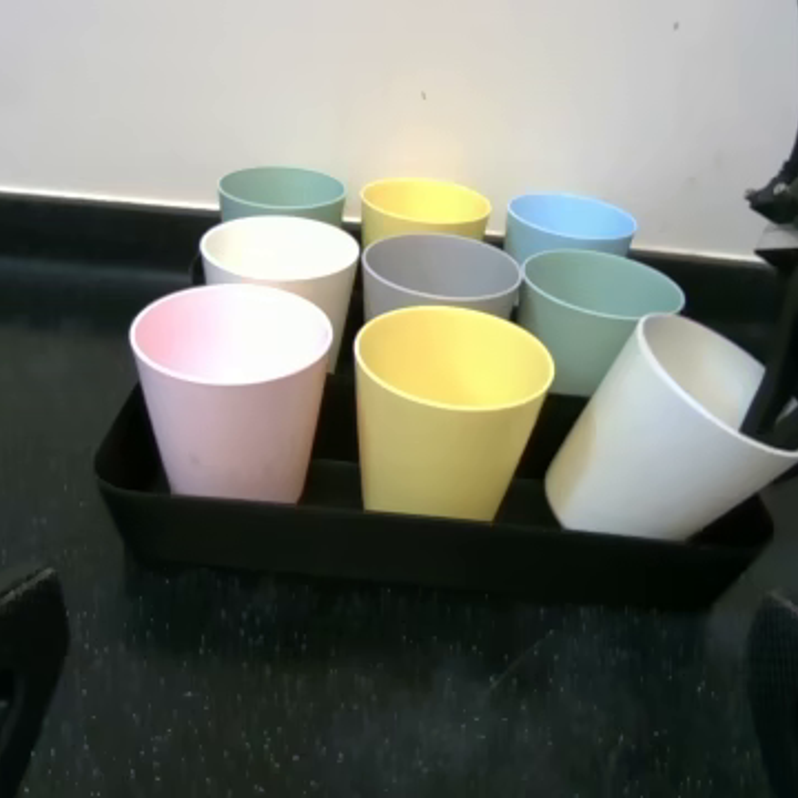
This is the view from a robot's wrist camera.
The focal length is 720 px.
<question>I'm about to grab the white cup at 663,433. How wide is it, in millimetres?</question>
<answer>64 mm</answer>
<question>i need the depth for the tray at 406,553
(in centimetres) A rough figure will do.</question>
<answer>28 cm</answer>
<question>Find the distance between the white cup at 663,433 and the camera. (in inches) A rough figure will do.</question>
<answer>10 in</answer>
